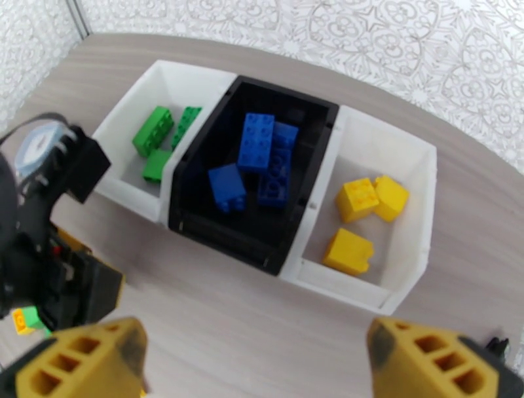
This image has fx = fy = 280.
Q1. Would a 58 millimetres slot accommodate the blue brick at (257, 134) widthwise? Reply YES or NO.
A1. YES.

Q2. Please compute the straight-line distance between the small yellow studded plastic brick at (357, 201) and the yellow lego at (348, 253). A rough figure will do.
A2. Approx. 54 millimetres.

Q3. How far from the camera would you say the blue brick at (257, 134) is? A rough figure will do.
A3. Approx. 288 millimetres.

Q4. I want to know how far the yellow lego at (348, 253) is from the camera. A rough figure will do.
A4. Approx. 251 millimetres.

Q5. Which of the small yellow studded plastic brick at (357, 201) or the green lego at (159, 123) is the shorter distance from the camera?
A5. The small yellow studded plastic brick.

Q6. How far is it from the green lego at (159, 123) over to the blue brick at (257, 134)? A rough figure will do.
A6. Approx. 133 millimetres.

